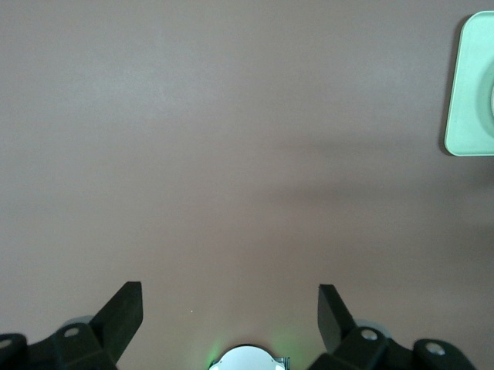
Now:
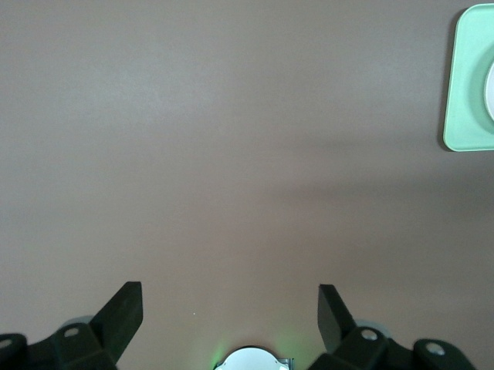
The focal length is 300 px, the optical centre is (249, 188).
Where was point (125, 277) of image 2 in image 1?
[124, 276]
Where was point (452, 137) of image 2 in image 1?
[454, 142]
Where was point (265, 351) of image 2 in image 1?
[261, 349]
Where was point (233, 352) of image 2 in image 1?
[229, 350]
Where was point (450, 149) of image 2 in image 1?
[451, 154]
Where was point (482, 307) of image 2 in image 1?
[476, 309]
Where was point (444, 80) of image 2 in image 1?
[447, 85]
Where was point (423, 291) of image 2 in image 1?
[419, 293]
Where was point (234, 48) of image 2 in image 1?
[240, 46]
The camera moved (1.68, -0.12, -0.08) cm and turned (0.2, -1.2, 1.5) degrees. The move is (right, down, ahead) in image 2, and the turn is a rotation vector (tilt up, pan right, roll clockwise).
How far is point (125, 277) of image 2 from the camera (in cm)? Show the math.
In image 1: (124, 276)
Lens distortion: small
With the camera's turn undone = (124, 276) rotated by (-0.2, 1.2, -1.5) degrees = (134, 280)
Shift in x = 134 - 125 = 9 px, too small to triangulate
Estimated depth ≈ 67.8 cm
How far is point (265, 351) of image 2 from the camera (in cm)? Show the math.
In image 1: (261, 349)
Lens distortion: small
With the camera's turn undone = (261, 349) rotated by (-0.2, 1.2, -1.5) degrees = (272, 350)
Shift in x = 272 - 265 = 7 px, too small to triangulate
Estimated depth ≈ 72.3 cm
